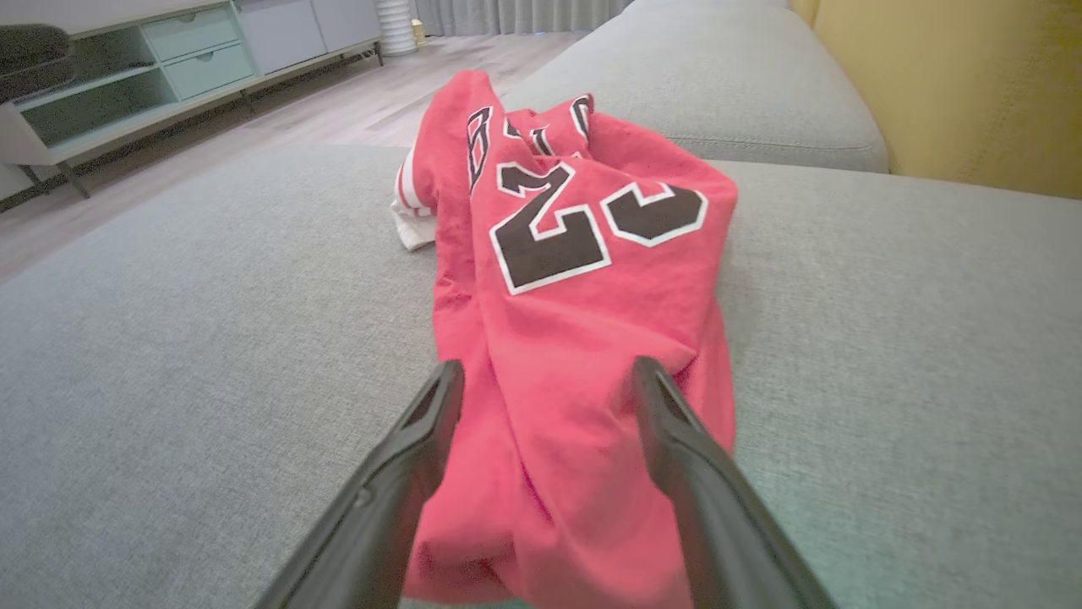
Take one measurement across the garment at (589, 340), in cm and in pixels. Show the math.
True size ~ 12.7 cm
Edges: (436, 339), (726, 341)
Apparent size = sqrt((726 - 436)**2 + (341 - 339)**2) = 290 px
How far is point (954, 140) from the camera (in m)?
0.409
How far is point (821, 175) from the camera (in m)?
0.311
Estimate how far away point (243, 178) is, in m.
0.417
